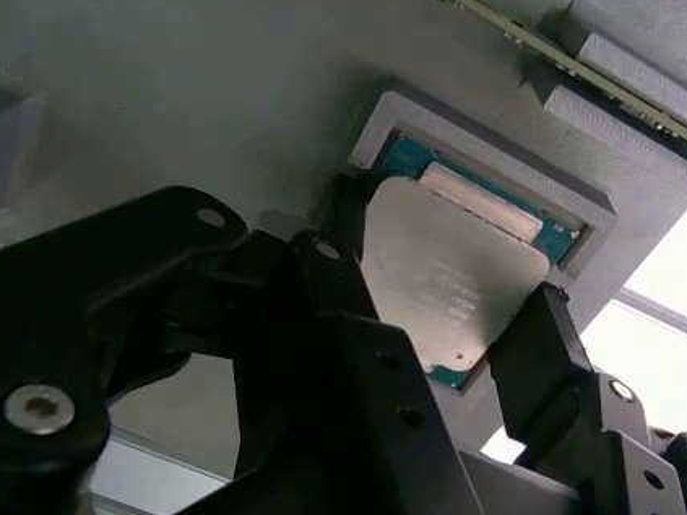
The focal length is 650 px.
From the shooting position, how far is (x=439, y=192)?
0.14 meters

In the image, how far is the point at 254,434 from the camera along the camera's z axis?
100 mm

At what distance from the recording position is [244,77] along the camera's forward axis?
0.14 m

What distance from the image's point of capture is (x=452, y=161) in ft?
0.45

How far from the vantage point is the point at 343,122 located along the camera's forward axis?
146 mm

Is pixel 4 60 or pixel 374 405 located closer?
pixel 374 405

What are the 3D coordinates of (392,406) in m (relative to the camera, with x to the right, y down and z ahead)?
(0.006, 0.019, 0.079)

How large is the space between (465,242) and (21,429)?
10.0 cm

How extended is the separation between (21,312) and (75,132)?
92 mm

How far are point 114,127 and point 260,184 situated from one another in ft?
0.12

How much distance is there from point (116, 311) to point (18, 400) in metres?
0.02

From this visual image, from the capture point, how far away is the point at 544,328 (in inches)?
5.43

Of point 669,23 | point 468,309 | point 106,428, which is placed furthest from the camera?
point 468,309

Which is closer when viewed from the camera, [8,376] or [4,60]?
[8,376]

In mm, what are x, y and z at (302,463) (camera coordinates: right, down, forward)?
(-5, 25, 78)

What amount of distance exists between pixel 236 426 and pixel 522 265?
103 millimetres

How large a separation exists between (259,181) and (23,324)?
0.284 ft

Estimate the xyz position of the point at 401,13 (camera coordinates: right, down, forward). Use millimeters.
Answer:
(12, -50, 134)

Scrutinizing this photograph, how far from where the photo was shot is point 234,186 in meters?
0.16

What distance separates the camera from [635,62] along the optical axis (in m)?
0.11

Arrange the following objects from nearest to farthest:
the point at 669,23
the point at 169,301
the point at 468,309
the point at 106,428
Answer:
the point at 106,428, the point at 169,301, the point at 669,23, the point at 468,309

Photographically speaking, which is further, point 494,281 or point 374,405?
point 494,281

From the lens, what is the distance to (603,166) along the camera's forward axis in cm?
14.1
